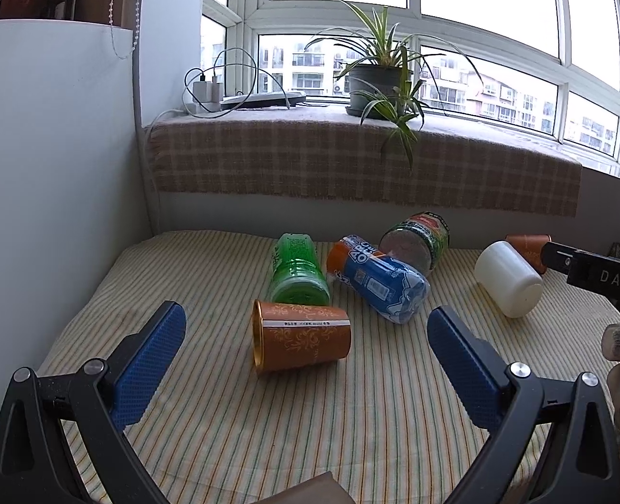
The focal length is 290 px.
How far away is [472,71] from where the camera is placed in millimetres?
998

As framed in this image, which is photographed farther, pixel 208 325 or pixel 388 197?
pixel 388 197

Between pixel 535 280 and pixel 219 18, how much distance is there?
1.14 meters

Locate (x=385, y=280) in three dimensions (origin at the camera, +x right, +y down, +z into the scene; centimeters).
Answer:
(8.3, 3.2, 31.6)

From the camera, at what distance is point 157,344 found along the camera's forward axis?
85mm

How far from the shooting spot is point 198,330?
30.9cm

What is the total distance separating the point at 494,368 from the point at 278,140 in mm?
462

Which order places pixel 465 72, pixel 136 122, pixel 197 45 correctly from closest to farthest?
pixel 136 122 < pixel 197 45 < pixel 465 72

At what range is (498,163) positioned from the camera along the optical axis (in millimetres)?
450

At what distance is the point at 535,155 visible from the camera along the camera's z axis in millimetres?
434

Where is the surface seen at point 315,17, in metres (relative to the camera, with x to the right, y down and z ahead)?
(0.026, -0.928, 0.904)

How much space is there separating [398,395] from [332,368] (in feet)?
0.23

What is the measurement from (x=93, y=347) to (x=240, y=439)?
196mm

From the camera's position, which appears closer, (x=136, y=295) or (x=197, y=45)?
(x=136, y=295)

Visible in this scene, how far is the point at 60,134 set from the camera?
0.27 meters

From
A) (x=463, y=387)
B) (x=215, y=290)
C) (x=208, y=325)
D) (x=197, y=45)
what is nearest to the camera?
(x=463, y=387)

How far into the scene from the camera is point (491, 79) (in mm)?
1002

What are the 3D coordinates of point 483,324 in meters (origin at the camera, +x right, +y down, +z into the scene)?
(0.223, 0.098, 0.327)

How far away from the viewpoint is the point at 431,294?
0.38 m

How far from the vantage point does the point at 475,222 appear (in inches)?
20.19

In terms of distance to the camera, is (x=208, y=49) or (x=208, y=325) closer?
(x=208, y=325)

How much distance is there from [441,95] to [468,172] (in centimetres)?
86.4

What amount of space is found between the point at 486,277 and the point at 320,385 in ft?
0.89
